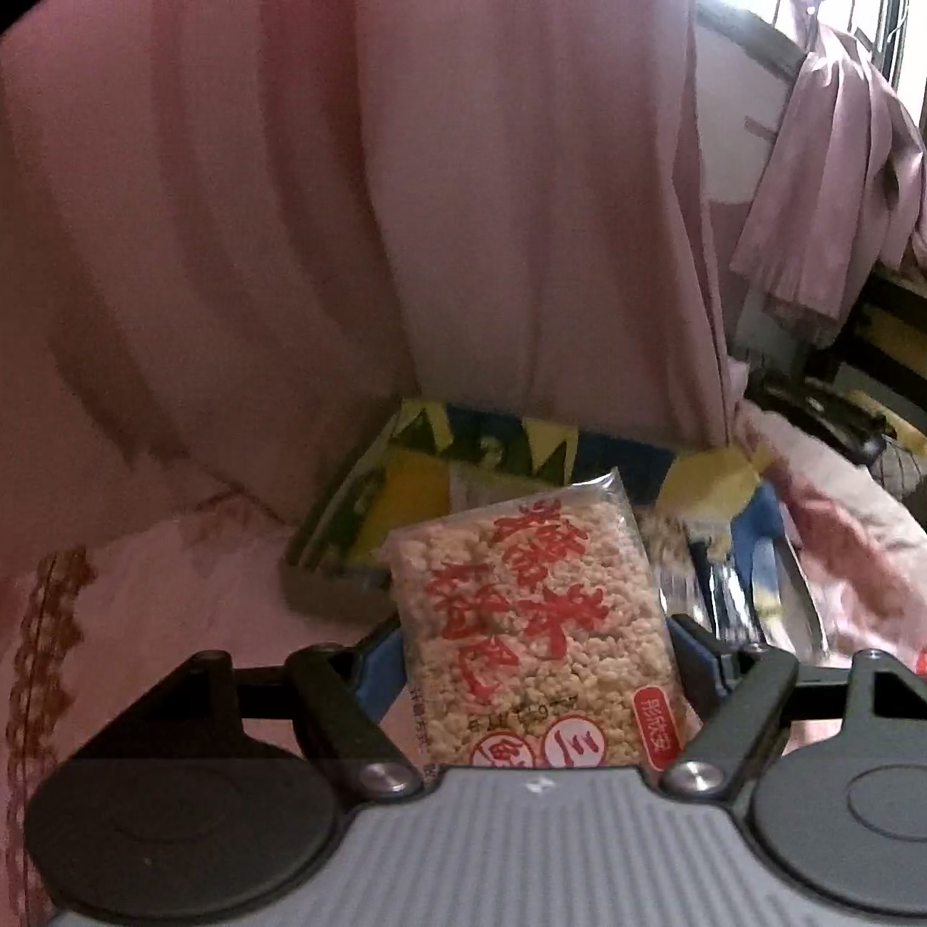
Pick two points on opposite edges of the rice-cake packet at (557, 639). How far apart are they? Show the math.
Actual span: about 6.9 cm
Opposite edges: (408, 679), (663, 612)
Apparent span = sqrt((663 - 408)^2 + (679 - 612)^2) = 264 px
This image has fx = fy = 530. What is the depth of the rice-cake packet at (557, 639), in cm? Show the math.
Distance = focal length * actual span / apparent span = 530 * 6.9 / 264 = 13.9 cm
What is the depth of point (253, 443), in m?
0.400
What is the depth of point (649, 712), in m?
0.120
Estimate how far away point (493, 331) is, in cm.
45.4
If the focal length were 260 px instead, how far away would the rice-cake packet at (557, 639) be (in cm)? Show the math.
Distance = focal length * actual span / apparent span = 260 * 6.9 / 264 = 6.8 cm
